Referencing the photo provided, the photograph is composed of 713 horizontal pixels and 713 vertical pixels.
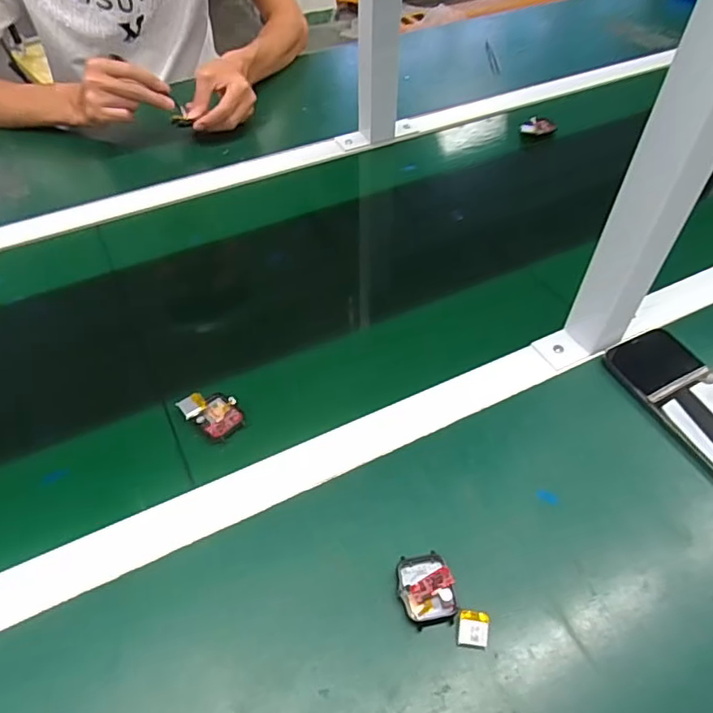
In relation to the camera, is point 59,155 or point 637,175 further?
point 59,155

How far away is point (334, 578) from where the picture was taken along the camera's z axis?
40.0cm

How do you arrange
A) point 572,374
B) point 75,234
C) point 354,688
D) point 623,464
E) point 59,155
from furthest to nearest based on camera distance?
point 59,155
point 75,234
point 572,374
point 623,464
point 354,688

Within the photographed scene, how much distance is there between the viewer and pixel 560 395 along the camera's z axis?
0.50 meters

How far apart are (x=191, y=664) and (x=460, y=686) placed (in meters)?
0.18

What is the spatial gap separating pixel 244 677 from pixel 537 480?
0.849 feet

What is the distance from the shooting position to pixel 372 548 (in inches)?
16.24

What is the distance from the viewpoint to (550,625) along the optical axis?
383 mm

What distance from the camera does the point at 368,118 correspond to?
0.74 meters

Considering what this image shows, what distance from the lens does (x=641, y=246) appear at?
430 mm

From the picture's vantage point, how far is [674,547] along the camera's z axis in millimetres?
414

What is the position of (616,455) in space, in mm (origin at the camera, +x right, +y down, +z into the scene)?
(215, 82, 462)

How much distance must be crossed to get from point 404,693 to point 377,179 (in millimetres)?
663

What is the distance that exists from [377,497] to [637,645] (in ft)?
0.66

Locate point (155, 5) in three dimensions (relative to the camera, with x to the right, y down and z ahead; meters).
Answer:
(-0.313, -0.547, 0.871)

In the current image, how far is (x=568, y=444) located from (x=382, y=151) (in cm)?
51.1

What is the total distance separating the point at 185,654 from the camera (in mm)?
372

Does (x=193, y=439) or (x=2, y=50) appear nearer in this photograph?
(x=193, y=439)

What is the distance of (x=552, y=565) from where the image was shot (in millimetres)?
410

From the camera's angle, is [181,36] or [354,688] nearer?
[354,688]

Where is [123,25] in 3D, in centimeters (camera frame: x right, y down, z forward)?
(-36.0, -51.2, 86.6)

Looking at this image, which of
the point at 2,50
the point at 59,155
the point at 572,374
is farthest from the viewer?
the point at 2,50

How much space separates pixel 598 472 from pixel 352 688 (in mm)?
250
